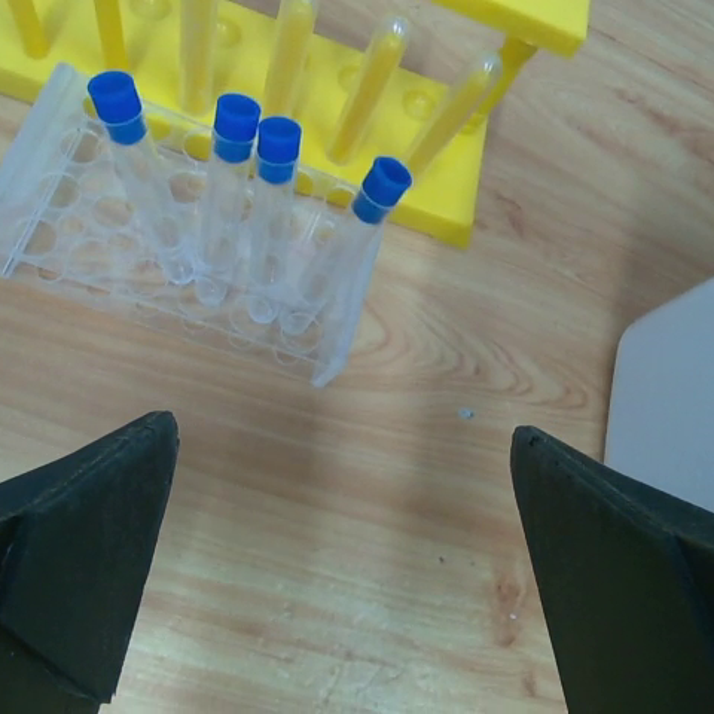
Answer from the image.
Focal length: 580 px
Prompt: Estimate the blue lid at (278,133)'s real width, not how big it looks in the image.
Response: ~0.5 in.

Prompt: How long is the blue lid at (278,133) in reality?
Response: ~0.8 in.

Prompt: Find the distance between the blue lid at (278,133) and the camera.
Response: ~6.6 in.

